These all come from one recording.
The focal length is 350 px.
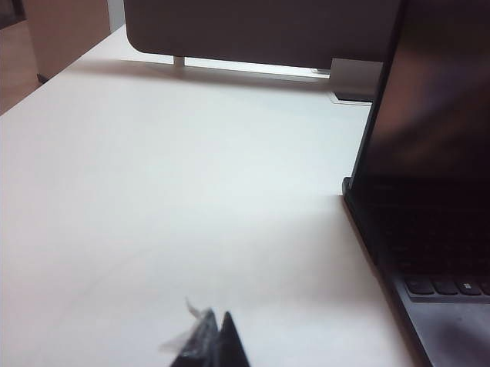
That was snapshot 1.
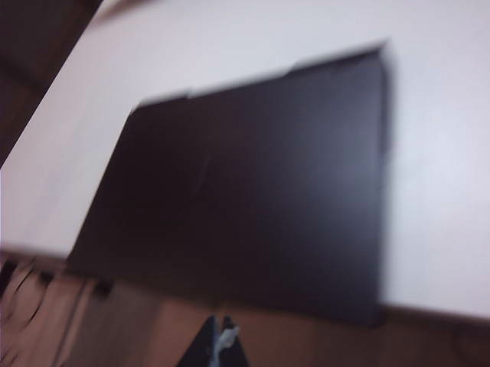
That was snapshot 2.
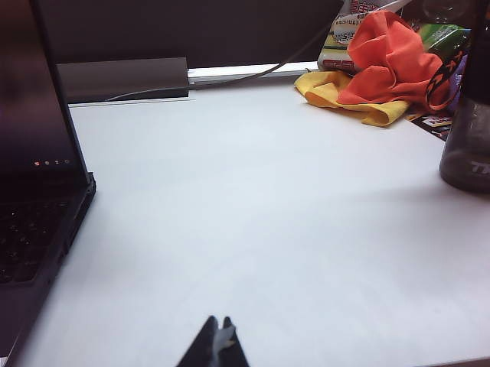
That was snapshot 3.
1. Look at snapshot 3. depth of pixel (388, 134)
51.2 cm
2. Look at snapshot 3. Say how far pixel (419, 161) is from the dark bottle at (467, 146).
7.3 cm
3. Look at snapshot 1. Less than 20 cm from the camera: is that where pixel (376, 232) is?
no
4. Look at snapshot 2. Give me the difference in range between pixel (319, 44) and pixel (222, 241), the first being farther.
9.6 cm
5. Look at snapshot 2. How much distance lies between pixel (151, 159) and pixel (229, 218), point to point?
16.7 cm
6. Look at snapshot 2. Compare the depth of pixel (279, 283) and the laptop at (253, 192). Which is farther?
the laptop at (253, 192)
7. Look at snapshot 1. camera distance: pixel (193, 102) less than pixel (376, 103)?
no
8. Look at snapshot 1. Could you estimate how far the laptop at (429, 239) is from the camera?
31.2 cm
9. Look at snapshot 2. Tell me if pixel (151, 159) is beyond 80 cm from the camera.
no
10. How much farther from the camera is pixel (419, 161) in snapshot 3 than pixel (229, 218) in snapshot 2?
11.5 cm
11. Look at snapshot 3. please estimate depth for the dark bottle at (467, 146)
37.2 cm
